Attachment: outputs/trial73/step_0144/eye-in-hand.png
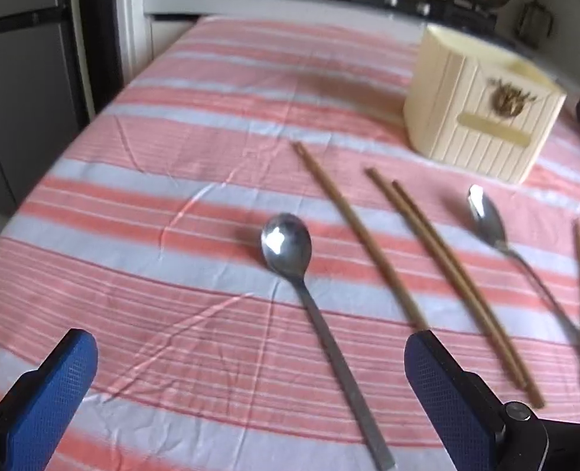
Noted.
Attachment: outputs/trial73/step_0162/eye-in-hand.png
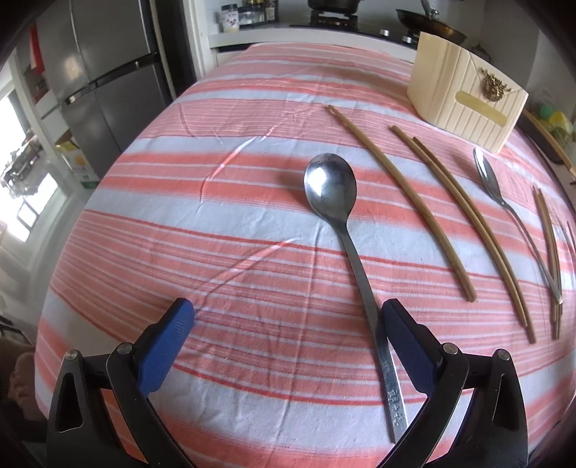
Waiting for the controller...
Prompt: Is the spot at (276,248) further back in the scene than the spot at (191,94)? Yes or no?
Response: No.

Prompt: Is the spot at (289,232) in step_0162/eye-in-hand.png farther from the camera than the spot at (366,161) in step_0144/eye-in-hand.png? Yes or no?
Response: No.

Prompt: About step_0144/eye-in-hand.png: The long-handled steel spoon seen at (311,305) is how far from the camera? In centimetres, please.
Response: About 22.8 cm.

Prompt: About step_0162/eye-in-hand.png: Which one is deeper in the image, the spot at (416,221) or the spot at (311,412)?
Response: The spot at (416,221).

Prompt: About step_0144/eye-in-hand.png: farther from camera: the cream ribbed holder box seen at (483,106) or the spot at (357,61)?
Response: The spot at (357,61).

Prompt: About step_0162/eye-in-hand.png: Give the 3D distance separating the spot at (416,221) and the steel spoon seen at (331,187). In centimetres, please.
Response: About 6.7 cm.

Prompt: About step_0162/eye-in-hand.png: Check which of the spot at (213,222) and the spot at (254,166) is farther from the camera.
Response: The spot at (254,166).

